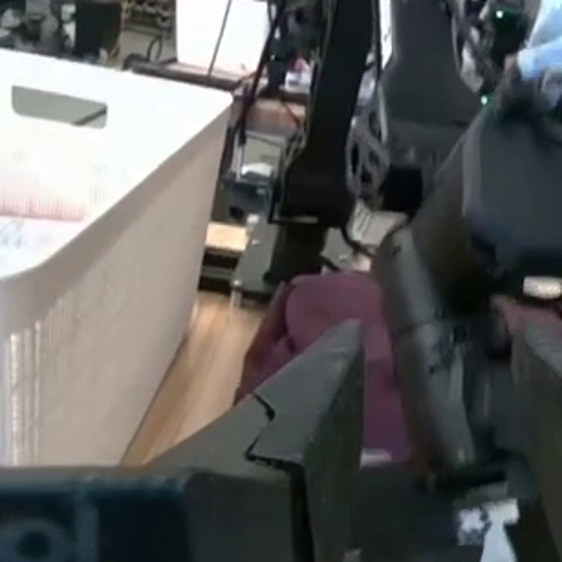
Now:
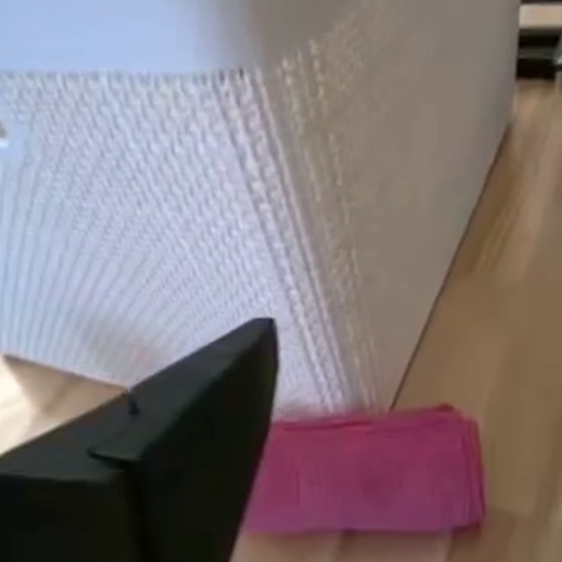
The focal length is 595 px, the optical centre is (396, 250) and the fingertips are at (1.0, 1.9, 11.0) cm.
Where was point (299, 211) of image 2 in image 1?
out of view
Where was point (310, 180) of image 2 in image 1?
[12, 417]
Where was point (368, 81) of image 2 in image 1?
[72, 335]
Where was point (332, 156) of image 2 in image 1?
[34, 397]
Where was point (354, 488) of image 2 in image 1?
out of view
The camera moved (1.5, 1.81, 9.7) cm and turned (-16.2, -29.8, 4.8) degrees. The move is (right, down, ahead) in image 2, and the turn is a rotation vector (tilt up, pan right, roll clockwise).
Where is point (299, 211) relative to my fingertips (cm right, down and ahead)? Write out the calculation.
Same point in image 1: out of view, so can't triangulate
Estimated depth ≈ 17.6 cm
Right of the camera = (x - centre x) · depth / focal length = (299 - 396) · 17.6 / 595 = -2.9 cm
Down from the camera = (y - centre y) · depth / focal length = (211 - 250) · 17.6 / 595 = -1.2 cm
Offset = (right, down, depth) - fingertips = (-2.9, -1.2, 17.6) - (1.0, 1.9, 11.0) = (-3.9, -3.1, 6.6) cm
Would the fingertips close on that exact spot? no
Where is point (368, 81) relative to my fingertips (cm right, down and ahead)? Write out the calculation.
Same point in image 1: (72, 335)
Lens distortion: small
Without the rotation = (72, 335) rotated by (16.2, 29.8, -4.8) degrees = (411, 173)
Parallax in y = 173 - 81 = 92 px
Pixels from centre = 173 - 250 = -77 px
Depth = (focal length · move down - pixels from centre · move ahead) / parallax = (595 · 1.81 - (-77) · 9.7) / 92 = (1076.95 - (-746.9)) / 92 = 1823.85 / 92 = 19.8 cm
Right of the camera = (x - centre x) · depth / focal length = (368 - 396) · 19.8 / 595 = -0.9 cm
Down from the camera = (y - centre y) · depth / focal length = (81 - 250) · 19.8 / 595 = -5.6 cm
Offset = (right, down, depth) - fingertips = (-0.9, -5.6, 19.8) - (1.0, 1.9, 11.0) = (-1.9, -7.5, 8.8) cm
Would the fingertips close on that exact spot? no
